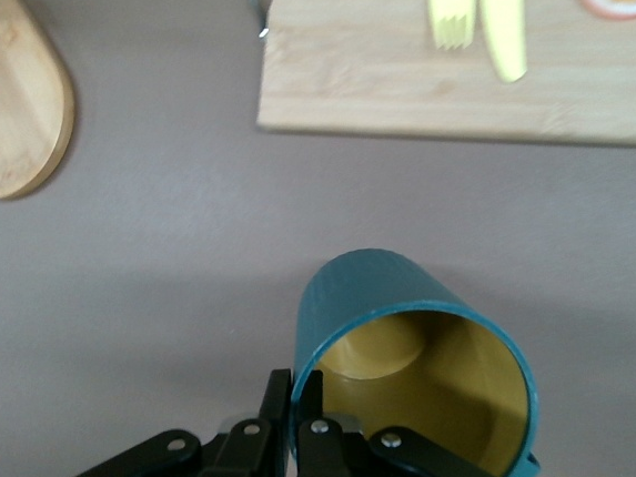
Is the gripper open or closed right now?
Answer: It's mostly closed, with its jaws on either side of the cup's wall.
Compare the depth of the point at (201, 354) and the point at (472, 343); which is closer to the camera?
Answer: The point at (472, 343).
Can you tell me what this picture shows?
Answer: A black gripper is at the rim of a blue cup with a yellow inside, above a grey surface that also has a rounded wooden piece and a wooden board with a pale yellow fork and knife on it.
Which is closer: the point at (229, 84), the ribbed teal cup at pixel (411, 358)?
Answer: The ribbed teal cup at pixel (411, 358).
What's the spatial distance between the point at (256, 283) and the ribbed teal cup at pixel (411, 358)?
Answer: Roughly 11.9 cm.
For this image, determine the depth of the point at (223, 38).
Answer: Roughly 30.9 cm.
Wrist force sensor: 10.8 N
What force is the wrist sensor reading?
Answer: The wrist force sensor reads 10.8 N.
